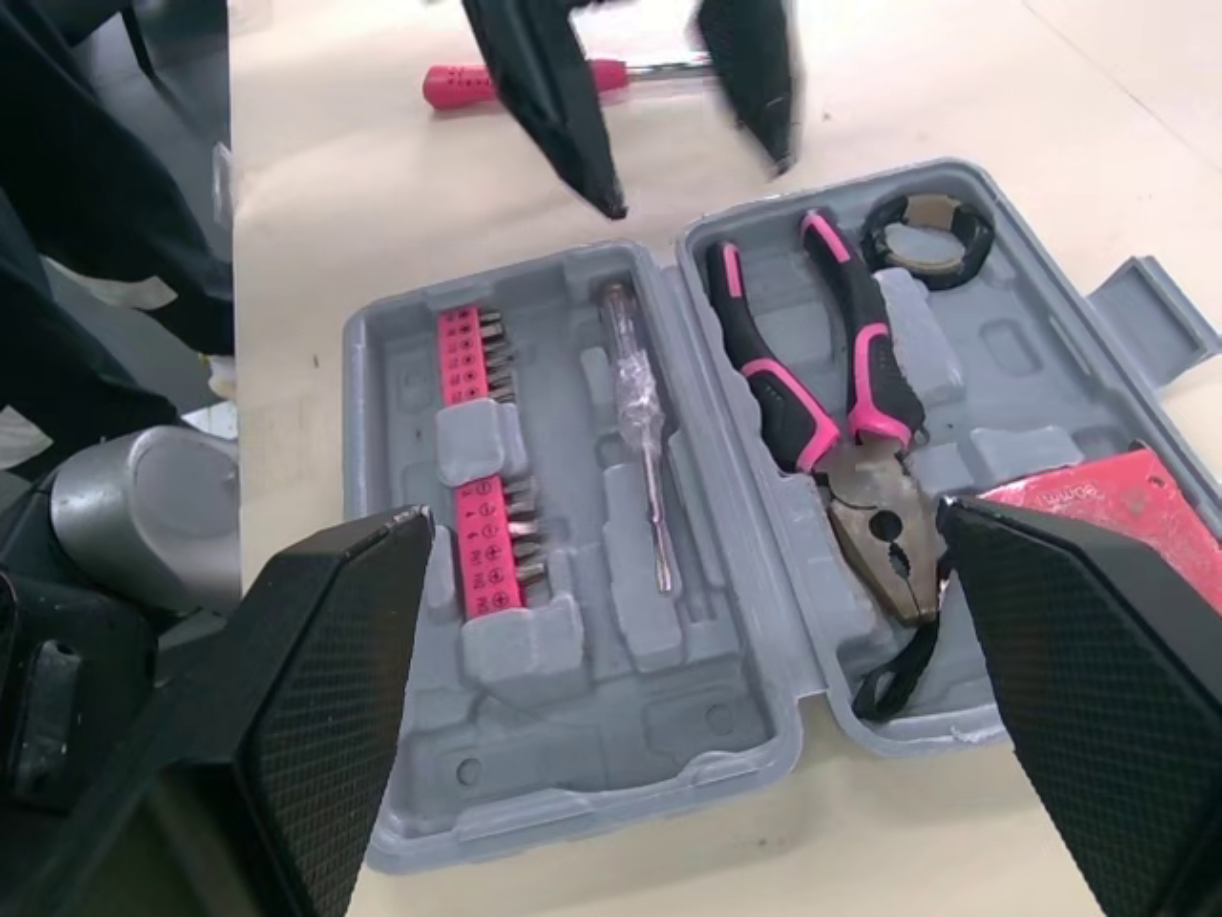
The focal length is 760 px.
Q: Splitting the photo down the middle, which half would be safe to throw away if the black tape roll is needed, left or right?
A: left
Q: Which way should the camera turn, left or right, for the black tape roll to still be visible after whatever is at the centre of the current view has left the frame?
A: right
